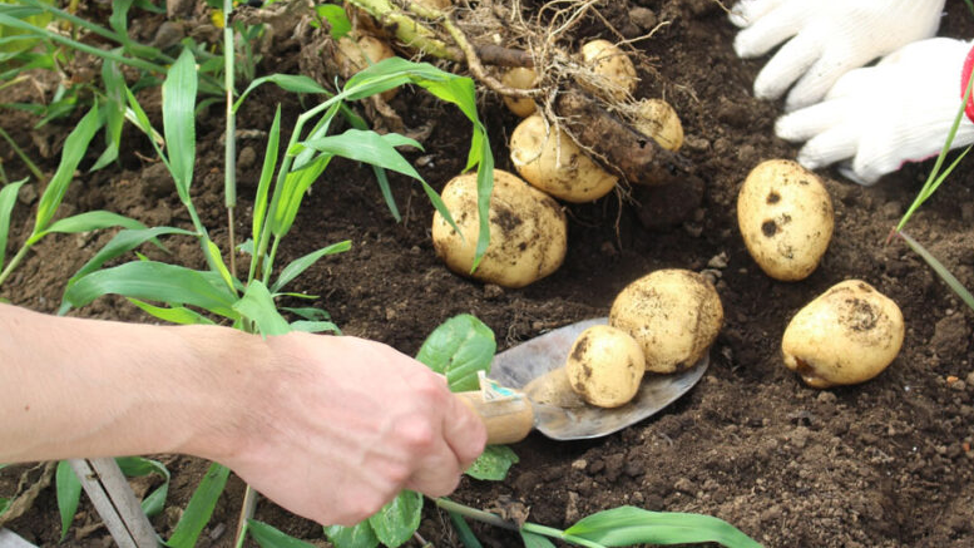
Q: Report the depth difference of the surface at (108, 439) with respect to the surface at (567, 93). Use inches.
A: -9.2
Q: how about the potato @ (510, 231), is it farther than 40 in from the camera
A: no
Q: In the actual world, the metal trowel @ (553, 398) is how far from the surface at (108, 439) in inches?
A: 10.8
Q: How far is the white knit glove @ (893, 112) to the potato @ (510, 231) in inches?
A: 10.9
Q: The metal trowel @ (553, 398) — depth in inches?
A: 27.7
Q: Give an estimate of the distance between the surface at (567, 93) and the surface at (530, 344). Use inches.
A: 6.1
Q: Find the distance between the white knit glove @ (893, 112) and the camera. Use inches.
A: 31.8
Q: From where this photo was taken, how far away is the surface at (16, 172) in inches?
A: 33.2
